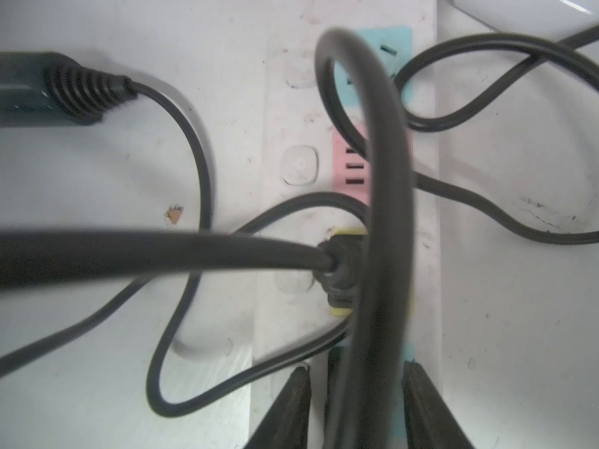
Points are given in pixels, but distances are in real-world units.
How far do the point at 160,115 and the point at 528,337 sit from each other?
0.757 ft

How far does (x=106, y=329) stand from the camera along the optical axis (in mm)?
155

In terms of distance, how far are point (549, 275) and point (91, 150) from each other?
263 millimetres

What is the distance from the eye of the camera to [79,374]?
0.155 m

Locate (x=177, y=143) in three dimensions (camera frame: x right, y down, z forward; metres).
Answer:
(-0.069, -0.043, 0.159)

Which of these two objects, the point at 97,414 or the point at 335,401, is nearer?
the point at 335,401

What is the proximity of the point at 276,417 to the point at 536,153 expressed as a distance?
16.1 cm

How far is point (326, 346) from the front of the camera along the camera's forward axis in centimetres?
9.7

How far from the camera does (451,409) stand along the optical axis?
11.2 cm

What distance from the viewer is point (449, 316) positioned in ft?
0.384

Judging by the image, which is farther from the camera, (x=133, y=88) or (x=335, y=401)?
(x=133, y=88)

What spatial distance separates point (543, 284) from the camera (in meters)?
0.108

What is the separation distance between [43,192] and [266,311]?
161mm

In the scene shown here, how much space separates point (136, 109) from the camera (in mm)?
168

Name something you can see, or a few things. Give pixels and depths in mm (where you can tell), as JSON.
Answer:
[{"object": "black plug", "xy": [337, 268]}, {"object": "yellow socket", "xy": [346, 232], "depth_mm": 104}]

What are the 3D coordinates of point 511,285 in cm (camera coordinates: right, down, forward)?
(10.7, 2.9, 11.2)

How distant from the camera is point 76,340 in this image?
0.158 m
